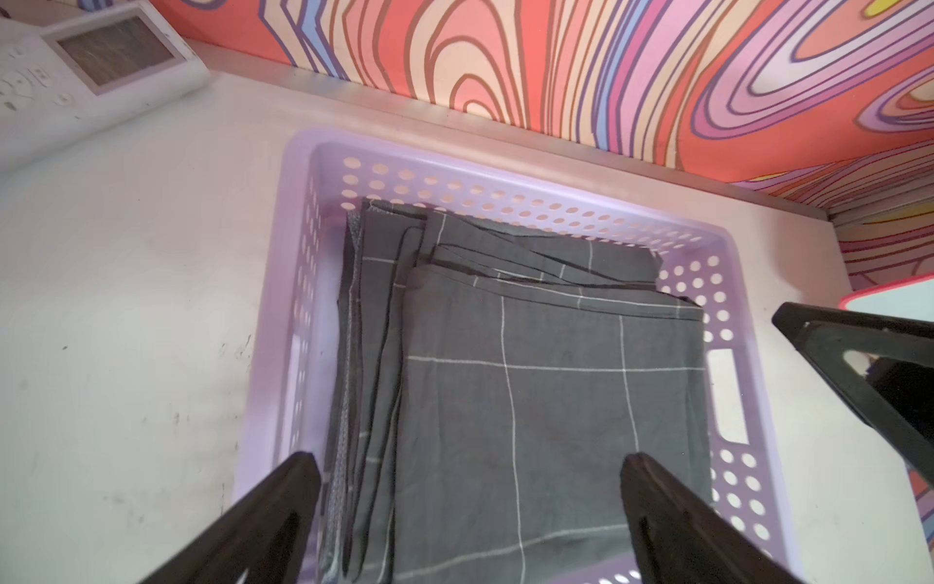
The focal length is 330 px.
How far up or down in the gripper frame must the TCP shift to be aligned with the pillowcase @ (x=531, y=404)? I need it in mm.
Down: 64 millimetres.
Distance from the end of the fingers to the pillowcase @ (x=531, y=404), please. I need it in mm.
116 millimetres.
